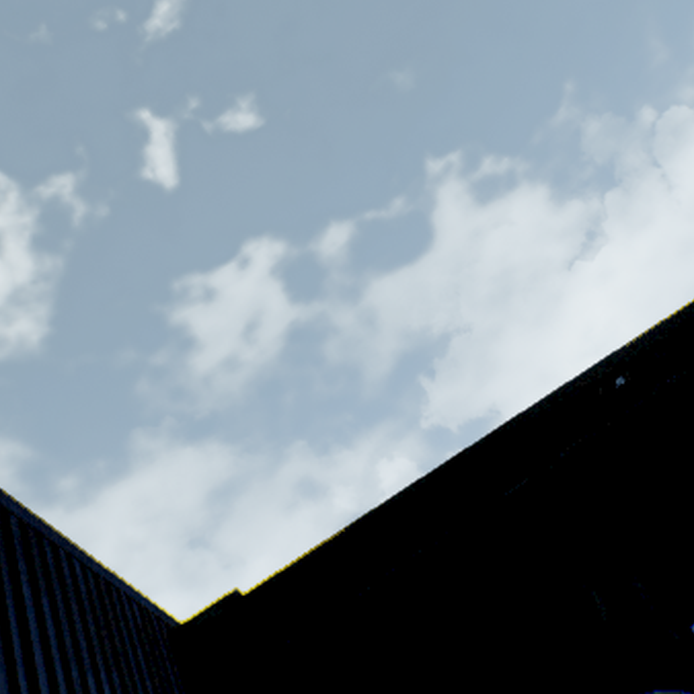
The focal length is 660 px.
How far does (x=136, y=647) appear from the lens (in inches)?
301

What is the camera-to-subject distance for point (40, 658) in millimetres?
5415

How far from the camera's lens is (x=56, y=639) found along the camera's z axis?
5.83 m

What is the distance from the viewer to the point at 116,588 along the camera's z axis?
7867 millimetres
